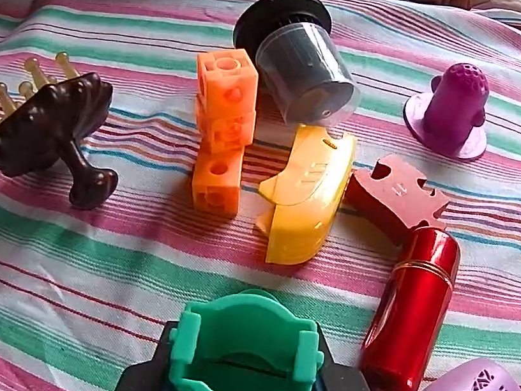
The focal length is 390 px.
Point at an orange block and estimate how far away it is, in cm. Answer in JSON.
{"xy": [216, 170], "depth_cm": 16.4}
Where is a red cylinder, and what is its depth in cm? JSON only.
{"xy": [419, 291], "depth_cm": 12.8}
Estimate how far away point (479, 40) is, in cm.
26.4
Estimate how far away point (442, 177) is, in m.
0.19
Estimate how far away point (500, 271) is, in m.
0.16
